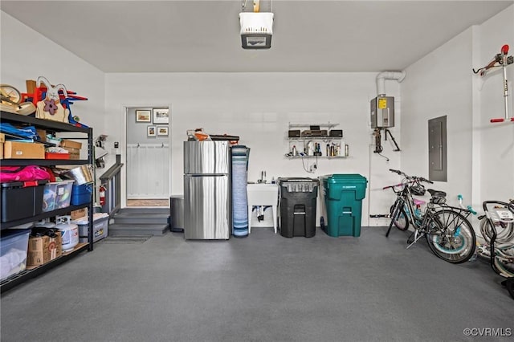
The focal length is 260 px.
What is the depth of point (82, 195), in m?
3.27
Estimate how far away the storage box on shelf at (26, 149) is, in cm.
245.1
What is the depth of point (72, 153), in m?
3.33
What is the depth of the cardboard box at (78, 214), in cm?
353.9
